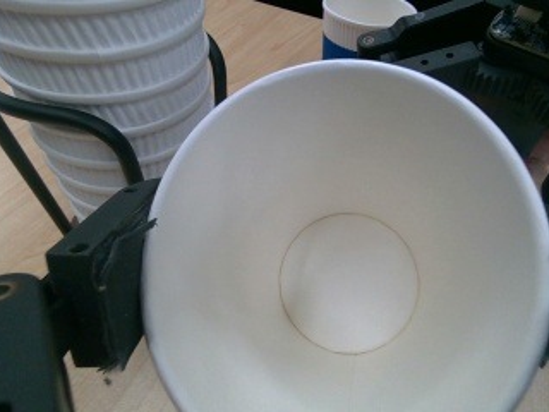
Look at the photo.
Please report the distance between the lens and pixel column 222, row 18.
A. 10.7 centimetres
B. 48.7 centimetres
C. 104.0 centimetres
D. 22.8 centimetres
B
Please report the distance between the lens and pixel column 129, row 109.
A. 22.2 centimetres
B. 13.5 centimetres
B
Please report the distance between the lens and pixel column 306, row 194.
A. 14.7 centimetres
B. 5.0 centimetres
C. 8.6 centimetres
C
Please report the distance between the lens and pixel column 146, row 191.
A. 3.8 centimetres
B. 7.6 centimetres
B
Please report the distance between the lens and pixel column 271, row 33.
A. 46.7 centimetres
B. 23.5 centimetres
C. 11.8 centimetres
A
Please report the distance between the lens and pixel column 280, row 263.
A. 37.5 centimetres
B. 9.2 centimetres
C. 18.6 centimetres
B
